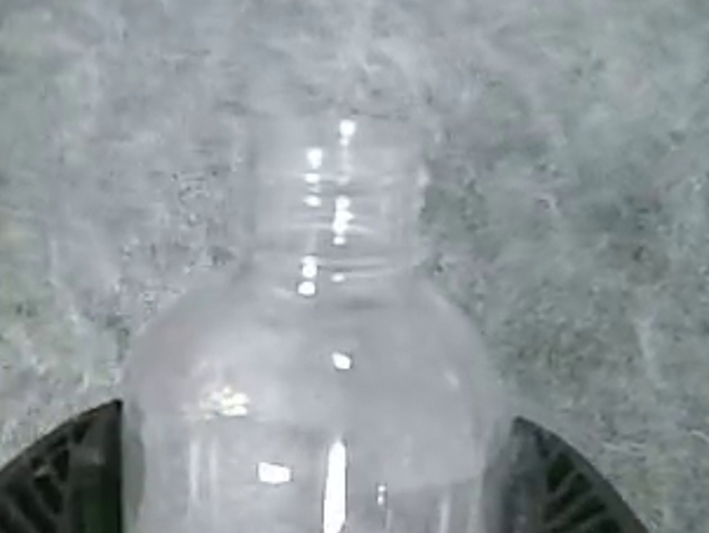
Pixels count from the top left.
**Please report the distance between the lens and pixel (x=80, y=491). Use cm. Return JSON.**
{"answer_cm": 11.7}

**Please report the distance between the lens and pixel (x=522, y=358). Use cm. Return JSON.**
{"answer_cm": 17.7}

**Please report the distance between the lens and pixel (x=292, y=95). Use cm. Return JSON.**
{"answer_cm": 18.0}

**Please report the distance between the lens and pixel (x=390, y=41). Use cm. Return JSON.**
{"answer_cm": 18.2}

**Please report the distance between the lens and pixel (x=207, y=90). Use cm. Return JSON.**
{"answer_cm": 17.9}

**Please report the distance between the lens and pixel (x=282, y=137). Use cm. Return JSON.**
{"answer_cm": 17.9}

